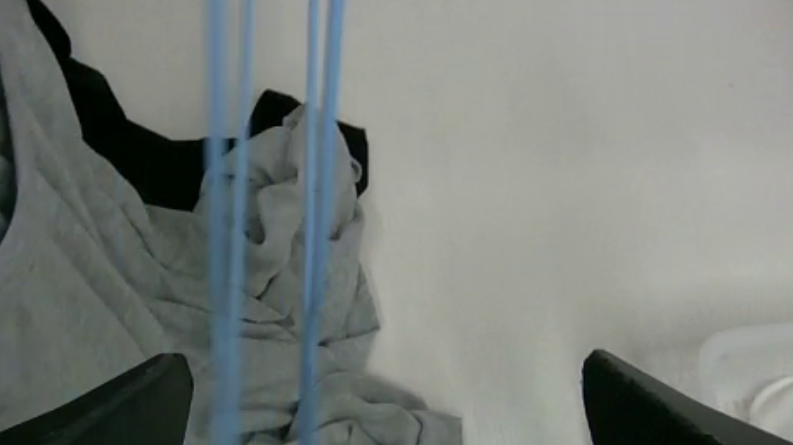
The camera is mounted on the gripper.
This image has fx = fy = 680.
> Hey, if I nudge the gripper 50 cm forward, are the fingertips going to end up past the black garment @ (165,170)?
yes
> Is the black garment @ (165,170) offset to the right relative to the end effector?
no
